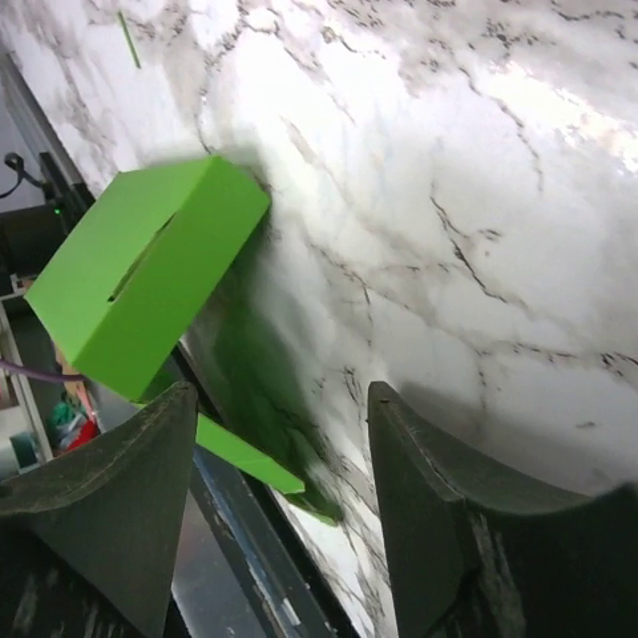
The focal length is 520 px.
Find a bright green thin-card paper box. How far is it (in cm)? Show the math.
Pixel: (129, 279)
Edges: (79, 369), (199, 159)
Apparent span = sqrt((199 - 79)^2 + (369 - 159)^2) = 242 px
True span ≈ 7.9 cm
Depth = focal length * true span / apparent span = 520 * 7.9 / 242 = 17.0 cm
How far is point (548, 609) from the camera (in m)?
0.049
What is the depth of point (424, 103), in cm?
11.1
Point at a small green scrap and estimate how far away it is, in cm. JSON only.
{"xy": [122, 23], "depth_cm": 24.4}
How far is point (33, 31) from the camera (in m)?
0.413
